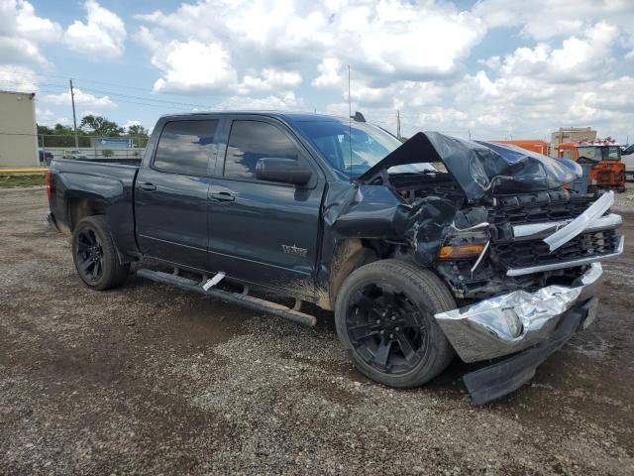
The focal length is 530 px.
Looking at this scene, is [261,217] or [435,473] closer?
[435,473]

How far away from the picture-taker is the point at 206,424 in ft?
10.1

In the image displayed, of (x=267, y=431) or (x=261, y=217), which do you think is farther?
(x=261, y=217)

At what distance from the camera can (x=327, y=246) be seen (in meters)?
3.80

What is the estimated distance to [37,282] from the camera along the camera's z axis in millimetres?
6246

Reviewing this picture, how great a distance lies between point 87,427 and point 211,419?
2.31 ft

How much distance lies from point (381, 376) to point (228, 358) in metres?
1.23

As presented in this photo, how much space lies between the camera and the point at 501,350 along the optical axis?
3027 mm

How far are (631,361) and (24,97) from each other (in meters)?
46.9

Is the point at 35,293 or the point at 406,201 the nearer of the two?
the point at 406,201

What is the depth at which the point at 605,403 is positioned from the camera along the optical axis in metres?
3.28

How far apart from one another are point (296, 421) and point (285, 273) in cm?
126

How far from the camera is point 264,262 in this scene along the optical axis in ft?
13.7

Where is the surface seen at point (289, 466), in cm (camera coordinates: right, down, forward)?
(-14, 115, 268)

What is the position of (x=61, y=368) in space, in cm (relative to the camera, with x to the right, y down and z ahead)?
(-186, 95, 388)

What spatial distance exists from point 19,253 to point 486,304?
7.23 m

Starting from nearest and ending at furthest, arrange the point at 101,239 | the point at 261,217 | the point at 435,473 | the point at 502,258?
the point at 435,473, the point at 502,258, the point at 261,217, the point at 101,239

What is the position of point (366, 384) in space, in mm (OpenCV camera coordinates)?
(328, 979, 3561)

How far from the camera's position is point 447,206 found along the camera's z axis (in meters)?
3.16

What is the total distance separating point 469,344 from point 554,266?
0.80m

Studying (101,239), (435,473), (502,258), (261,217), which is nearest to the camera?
(435,473)

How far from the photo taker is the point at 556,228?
3262 millimetres

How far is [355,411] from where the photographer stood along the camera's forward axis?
10.6 ft
